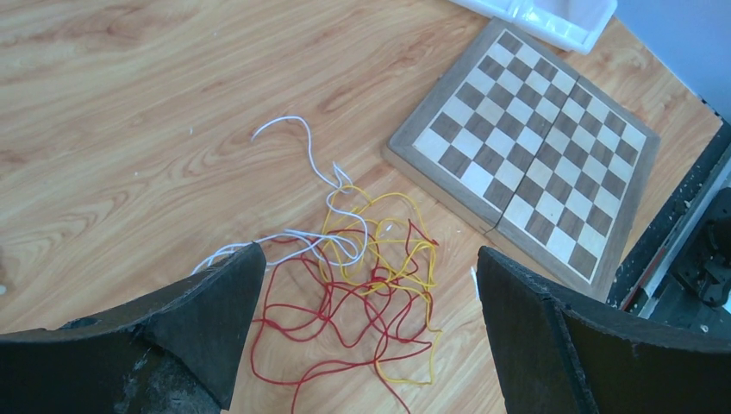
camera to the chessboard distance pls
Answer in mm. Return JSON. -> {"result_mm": 437}
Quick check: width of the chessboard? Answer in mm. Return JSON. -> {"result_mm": 287}
